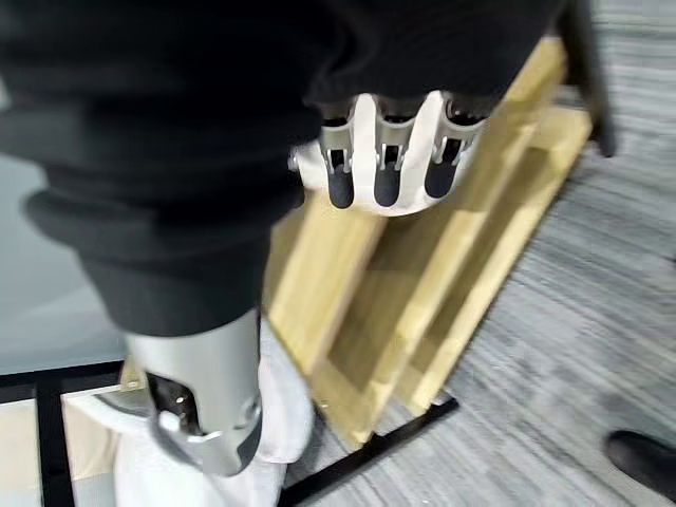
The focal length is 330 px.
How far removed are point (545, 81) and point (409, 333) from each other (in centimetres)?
31.7

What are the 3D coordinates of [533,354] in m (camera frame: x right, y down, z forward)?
(0.368, 0.148, 0.585)

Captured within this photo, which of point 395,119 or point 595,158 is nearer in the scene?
point 395,119

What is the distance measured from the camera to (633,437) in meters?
0.482

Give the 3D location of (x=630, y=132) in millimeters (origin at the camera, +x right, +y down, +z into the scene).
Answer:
(471, -212, 508)

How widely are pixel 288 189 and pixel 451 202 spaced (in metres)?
0.388

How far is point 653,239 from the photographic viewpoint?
1.599 feet

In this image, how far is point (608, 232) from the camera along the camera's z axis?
0.524 meters

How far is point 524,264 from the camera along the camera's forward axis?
60.2 centimetres

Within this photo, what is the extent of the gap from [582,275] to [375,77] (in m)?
0.631

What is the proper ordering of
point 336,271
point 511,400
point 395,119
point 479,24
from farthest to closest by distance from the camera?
point 511,400
point 336,271
point 395,119
point 479,24

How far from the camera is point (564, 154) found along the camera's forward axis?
0.494m

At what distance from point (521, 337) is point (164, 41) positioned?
0.691m

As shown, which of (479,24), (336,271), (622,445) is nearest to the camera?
(479,24)

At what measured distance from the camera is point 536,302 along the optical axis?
58.7cm

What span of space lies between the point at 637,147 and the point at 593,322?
277mm

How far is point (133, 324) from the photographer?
60 mm

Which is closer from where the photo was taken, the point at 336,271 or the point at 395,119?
the point at 395,119

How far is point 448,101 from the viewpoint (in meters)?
0.097

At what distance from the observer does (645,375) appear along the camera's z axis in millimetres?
486

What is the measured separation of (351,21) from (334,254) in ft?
0.893

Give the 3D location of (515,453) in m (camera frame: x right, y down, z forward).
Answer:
(0.343, 0.328, 0.595)

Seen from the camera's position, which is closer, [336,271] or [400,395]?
[336,271]
